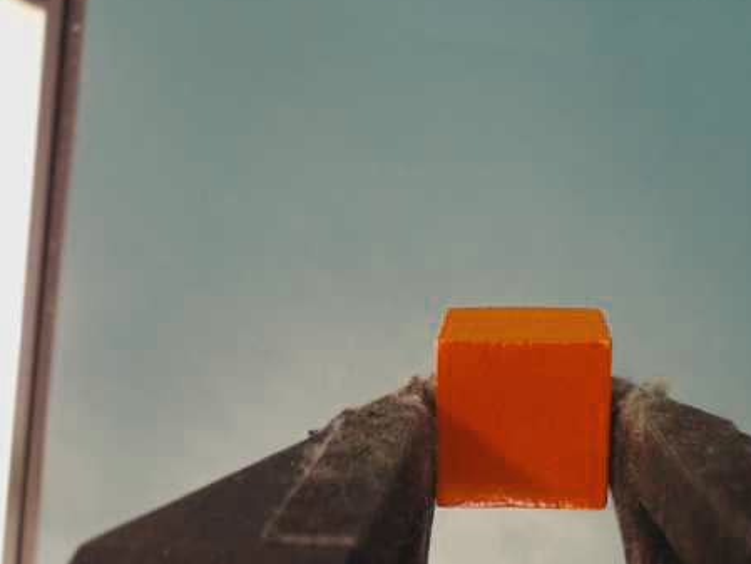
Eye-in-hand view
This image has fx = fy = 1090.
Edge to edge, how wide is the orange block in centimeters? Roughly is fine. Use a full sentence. Measured across, the orange block comes to 2 cm.
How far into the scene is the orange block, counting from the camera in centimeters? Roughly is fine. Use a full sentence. The depth of the orange block is 13 cm.
